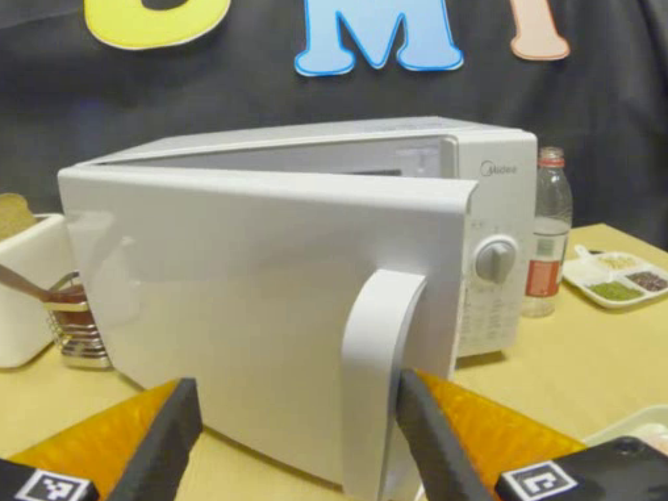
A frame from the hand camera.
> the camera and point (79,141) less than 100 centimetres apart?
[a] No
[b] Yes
b
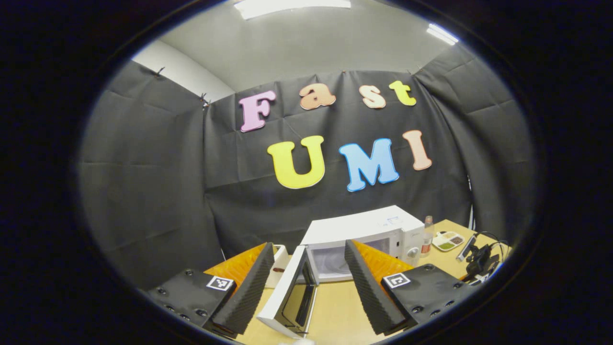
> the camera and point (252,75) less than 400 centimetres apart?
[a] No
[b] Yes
b
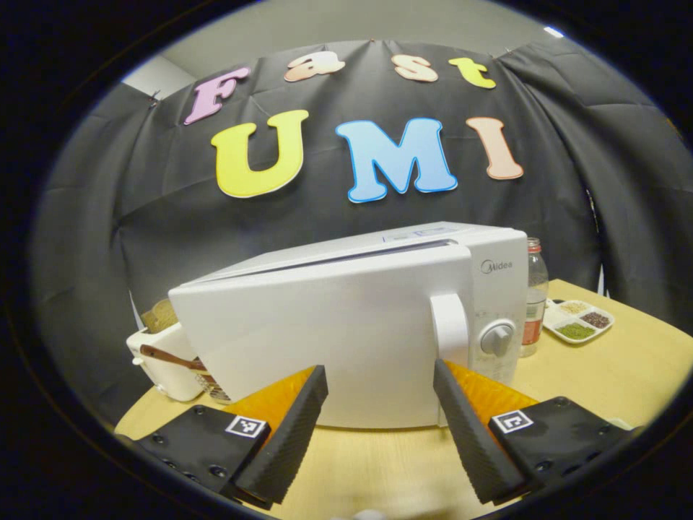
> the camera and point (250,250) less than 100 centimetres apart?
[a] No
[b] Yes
b
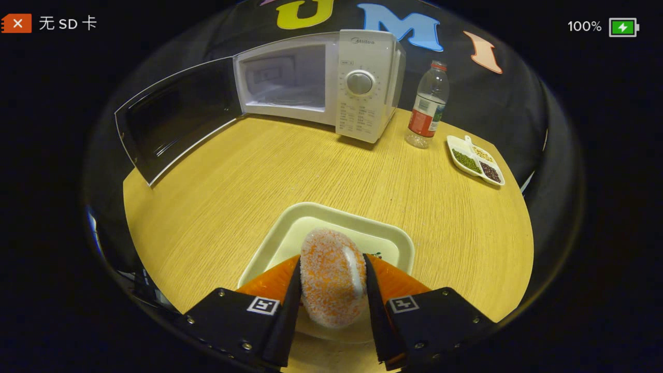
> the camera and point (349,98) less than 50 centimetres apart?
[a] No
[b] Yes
b
